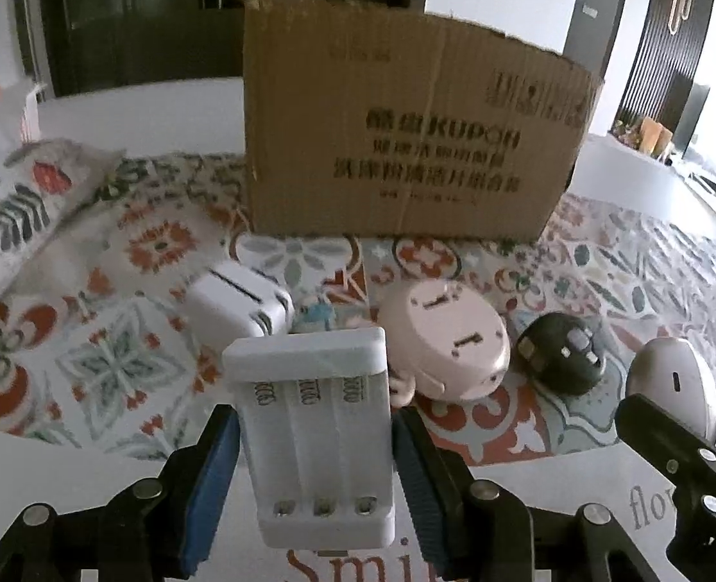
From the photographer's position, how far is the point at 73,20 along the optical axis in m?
0.990

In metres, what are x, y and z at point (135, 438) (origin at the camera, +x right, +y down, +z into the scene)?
(-0.102, 0.068, 0.152)

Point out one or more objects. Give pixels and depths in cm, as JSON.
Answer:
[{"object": "white adapter", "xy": [238, 296], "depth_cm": 16.4}, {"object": "white battery charger", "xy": [317, 432], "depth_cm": 10.9}, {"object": "black puck", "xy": [564, 353], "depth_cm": 19.6}]

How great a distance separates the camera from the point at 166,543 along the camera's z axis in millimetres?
57

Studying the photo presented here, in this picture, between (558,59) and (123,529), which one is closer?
(123,529)

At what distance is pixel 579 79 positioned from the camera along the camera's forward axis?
0.638ft

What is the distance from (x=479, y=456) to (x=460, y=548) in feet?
0.403

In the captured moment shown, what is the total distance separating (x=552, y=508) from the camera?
15.7cm

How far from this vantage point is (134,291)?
0.213 metres

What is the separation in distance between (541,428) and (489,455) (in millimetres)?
38

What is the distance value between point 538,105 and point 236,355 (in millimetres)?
224

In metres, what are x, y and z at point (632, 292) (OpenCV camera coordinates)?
(0.247, -0.003, 0.292)

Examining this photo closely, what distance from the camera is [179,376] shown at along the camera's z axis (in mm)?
179

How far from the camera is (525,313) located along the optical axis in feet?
0.814

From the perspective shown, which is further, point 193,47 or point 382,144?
point 193,47

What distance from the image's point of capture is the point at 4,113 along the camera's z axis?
0.591 feet

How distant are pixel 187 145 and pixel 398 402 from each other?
0.334 metres

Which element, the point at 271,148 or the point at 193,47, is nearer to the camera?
the point at 271,148
